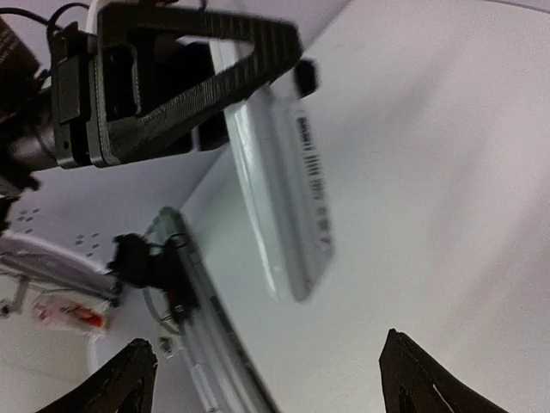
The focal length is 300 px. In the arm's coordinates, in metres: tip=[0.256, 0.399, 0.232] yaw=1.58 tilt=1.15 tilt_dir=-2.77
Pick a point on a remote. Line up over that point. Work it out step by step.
Remote: at (278, 185)
Going straight down, the gripper lands at: (414, 353)
Error right in the image ≈ 0.013 m, ignoring height (the point only appears left of the landing spot because of the viewpoint)
Error up in the image ≈ 0.064 m
Image right, in the arm's axes = (cos(yaw), sin(yaw)) = (cos(1.58), sin(1.58)) = (-0.009, 1.000)
Image up, in the arm's axes = (-sin(yaw), cos(yaw)) = (-1.000, -0.009)
Move = error right × image right + error up × image up = 0.013 × (-0.009, 1.000) + 0.064 × (-1.000, -0.009) = (-0.064, 0.012) m
New position = tip + move = (0.256, 0.399) + (-0.064, 0.012) = (0.192, 0.411) m
Length of the move = √((-0.064)² + 0.012²) = 0.065 m
Lined up to begin with (within 0.02 m)? 0.065 ≥ 0.02, so no
